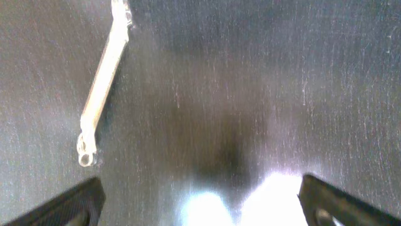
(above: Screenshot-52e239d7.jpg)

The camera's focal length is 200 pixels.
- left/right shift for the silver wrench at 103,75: 0.123 meters to the left
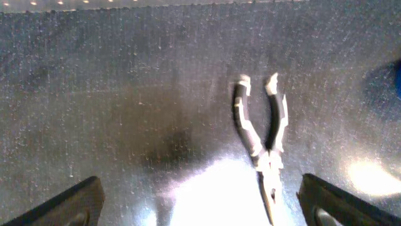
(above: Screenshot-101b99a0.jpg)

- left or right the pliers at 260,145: right
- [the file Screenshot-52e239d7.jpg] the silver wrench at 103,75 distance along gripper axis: 0.162 meters
